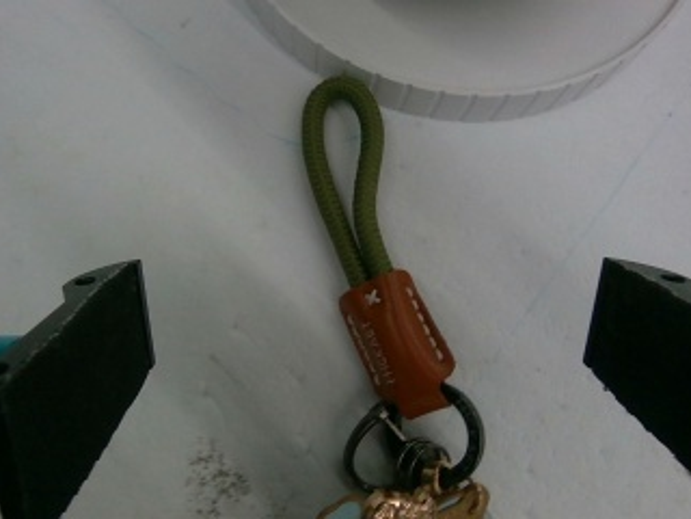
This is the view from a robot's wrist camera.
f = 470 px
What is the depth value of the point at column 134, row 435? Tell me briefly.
The point at column 134, row 435 sits 0.131 metres from the camera.
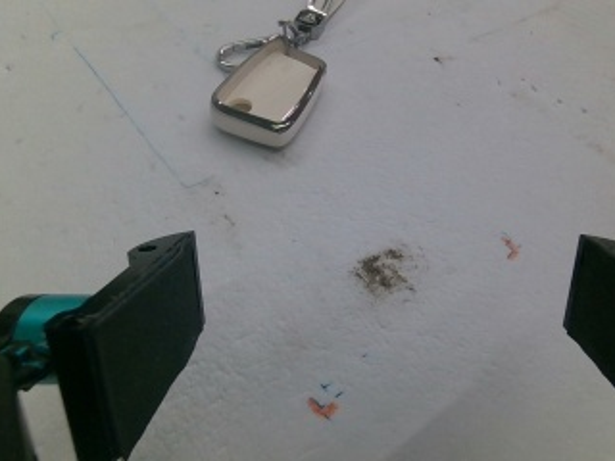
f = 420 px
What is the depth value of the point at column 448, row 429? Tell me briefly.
The point at column 448, row 429 sits 0.124 metres from the camera.
